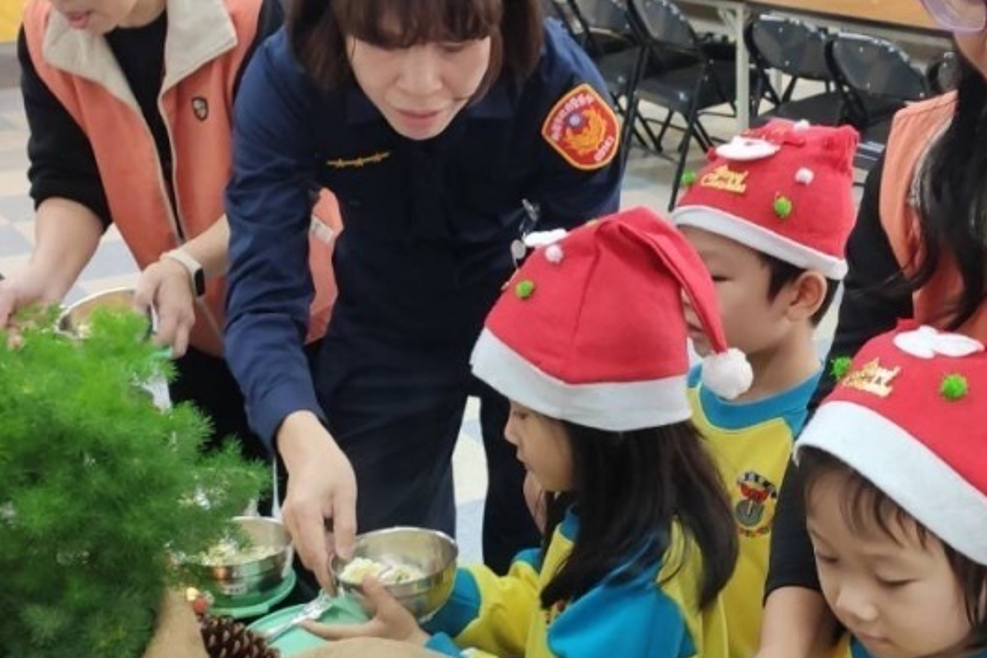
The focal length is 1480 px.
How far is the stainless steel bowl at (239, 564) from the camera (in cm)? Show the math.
Endpoints: (247, 514), (246, 615)
True span ≈ 10.1 cm
Span in pixels = √((247 - 246)² + (615 - 514)²) = 101 px
Depth = focal length · true span / span in pixels = 1480 · 10.1 / 101 = 148.0 cm
